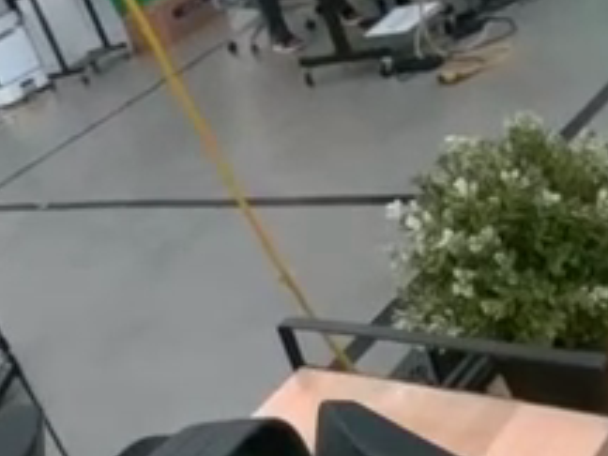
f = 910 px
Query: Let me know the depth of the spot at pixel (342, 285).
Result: 2.806 m, roughly.
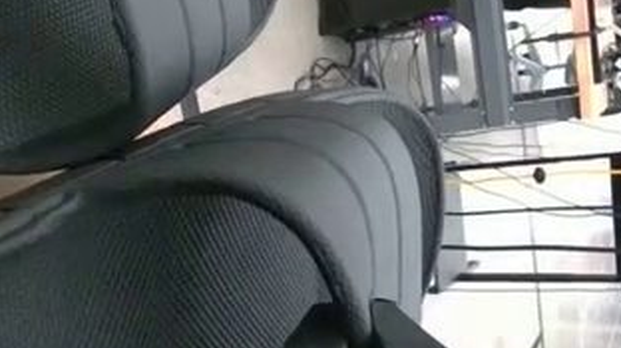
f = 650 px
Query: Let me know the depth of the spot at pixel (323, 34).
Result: 2.334 m, roughly.
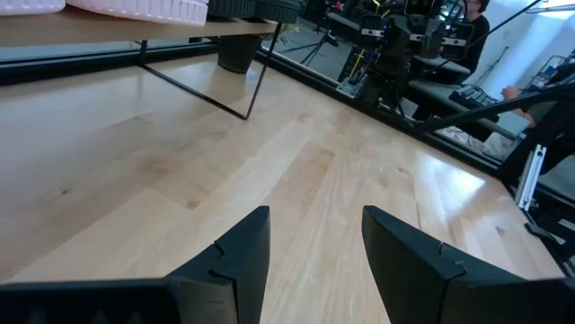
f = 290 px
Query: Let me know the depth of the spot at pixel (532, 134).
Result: 0.621 m, roughly.
